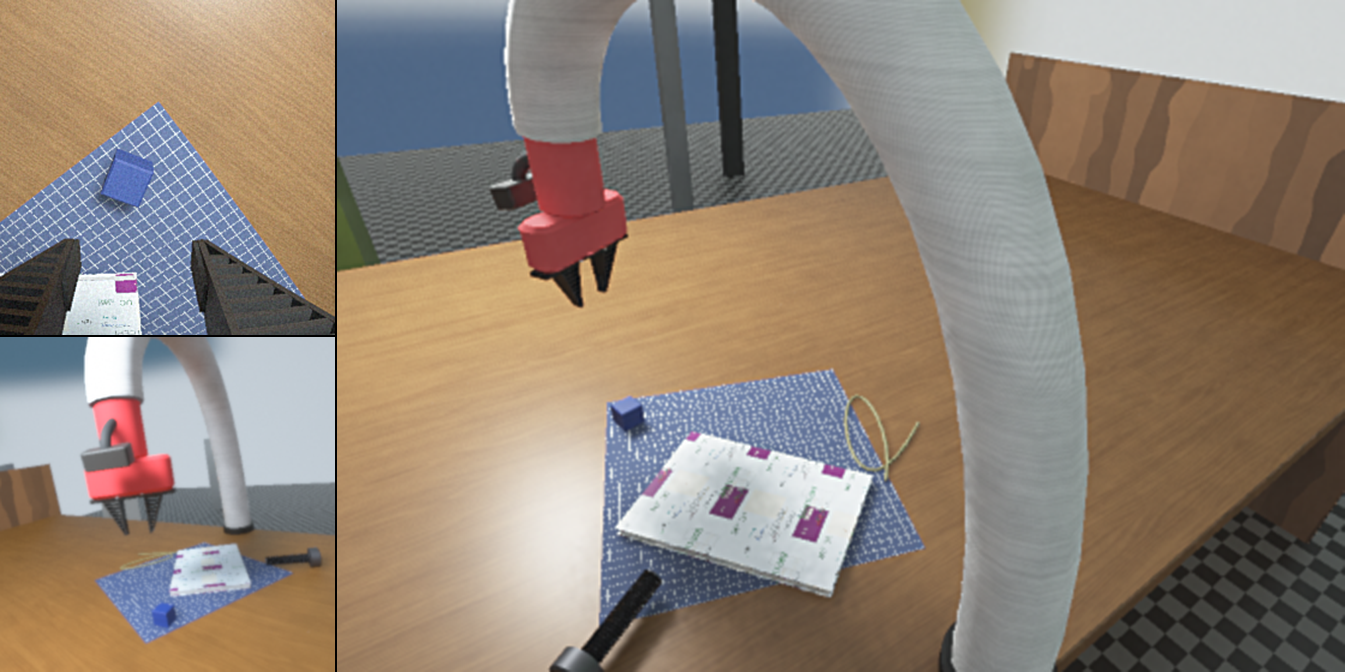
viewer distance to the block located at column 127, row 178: 9 inches
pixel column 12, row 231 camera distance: 11 inches
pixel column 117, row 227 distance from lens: 11 inches
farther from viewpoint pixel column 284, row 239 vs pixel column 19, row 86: pixel column 284, row 239
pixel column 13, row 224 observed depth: 11 inches
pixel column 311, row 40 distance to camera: 10 inches
